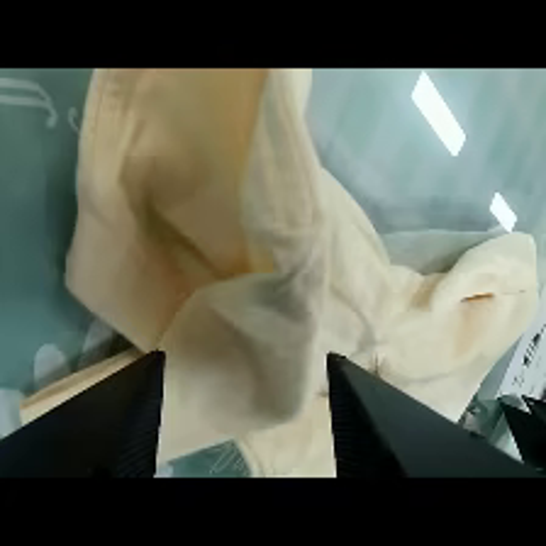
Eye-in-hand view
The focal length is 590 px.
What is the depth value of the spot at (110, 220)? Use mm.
209 mm
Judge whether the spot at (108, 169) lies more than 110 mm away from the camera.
yes
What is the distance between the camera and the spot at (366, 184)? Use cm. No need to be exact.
35 cm
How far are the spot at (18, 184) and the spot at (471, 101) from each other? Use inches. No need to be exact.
14 in
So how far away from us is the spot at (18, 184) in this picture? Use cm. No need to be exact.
18 cm
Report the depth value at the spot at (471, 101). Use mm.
430 mm
